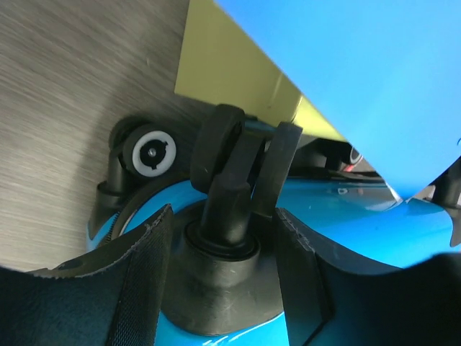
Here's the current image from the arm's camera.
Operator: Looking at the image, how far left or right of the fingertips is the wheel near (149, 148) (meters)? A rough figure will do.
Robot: left: 0.07
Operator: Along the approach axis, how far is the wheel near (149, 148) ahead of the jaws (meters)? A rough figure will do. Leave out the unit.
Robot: 0.11
